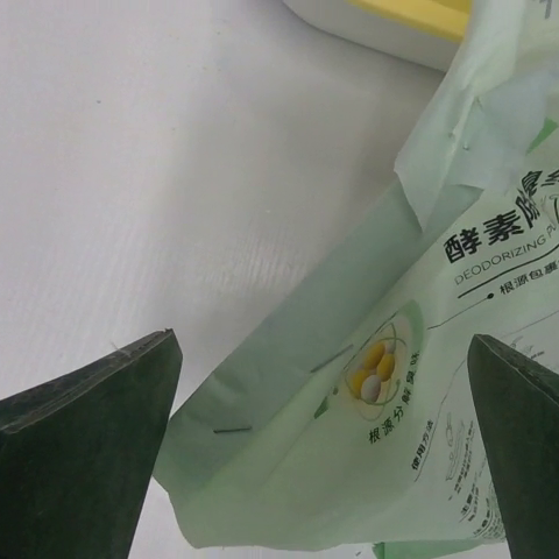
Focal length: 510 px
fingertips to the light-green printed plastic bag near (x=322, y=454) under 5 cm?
Yes.

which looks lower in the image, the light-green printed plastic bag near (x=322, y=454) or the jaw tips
The light-green printed plastic bag near (x=322, y=454).

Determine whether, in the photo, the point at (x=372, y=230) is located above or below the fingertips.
Above.

